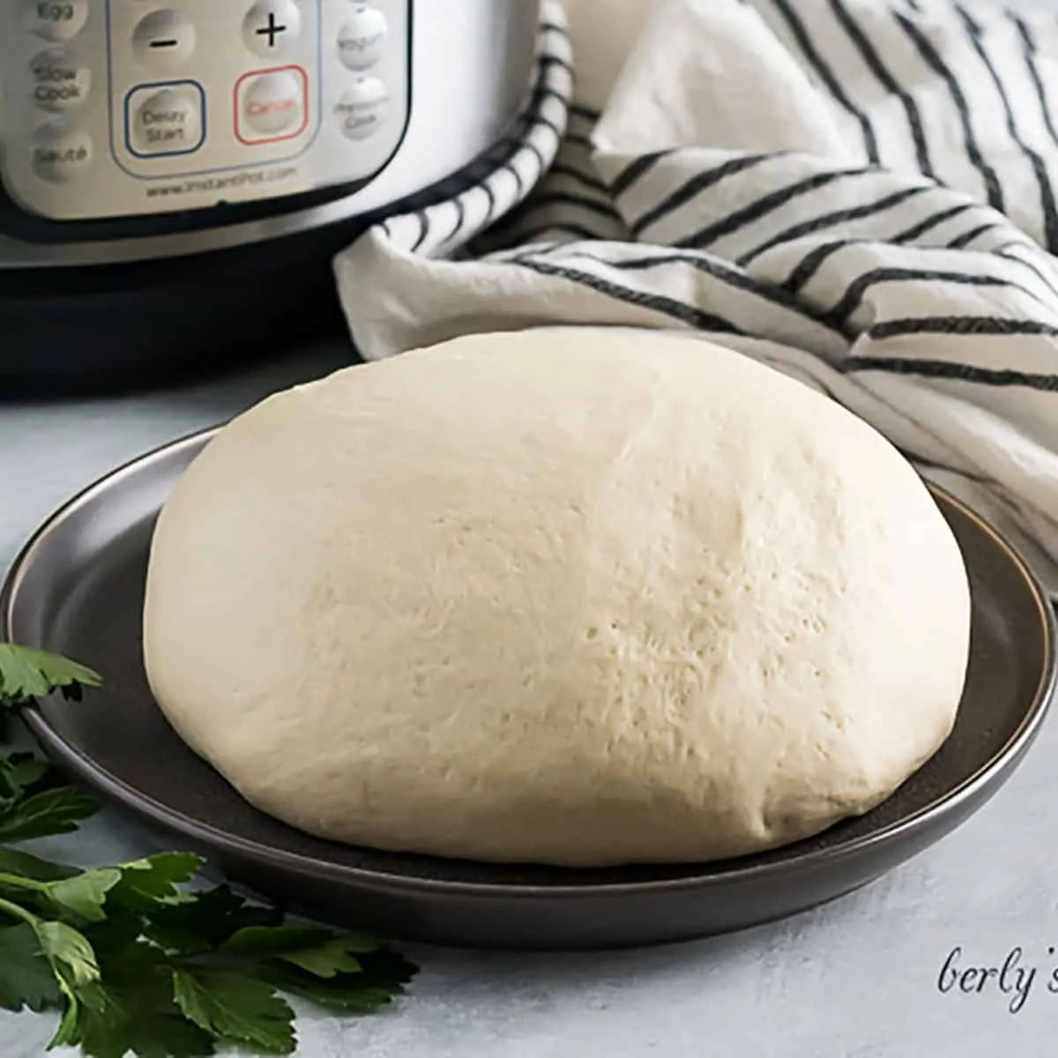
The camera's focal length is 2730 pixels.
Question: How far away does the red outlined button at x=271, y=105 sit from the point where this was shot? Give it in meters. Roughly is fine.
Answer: 0.82 meters, roughly.

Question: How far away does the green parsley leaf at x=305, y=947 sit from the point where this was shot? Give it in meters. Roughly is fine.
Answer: 0.64 meters, roughly.

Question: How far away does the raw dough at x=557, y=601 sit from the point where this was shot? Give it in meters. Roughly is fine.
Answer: 0.66 meters, roughly.

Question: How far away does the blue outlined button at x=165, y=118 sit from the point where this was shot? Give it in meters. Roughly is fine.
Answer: 0.81 meters, roughly.

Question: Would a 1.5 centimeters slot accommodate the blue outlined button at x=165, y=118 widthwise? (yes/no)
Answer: No

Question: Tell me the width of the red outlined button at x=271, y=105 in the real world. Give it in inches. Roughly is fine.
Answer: It measures about 1 inch.

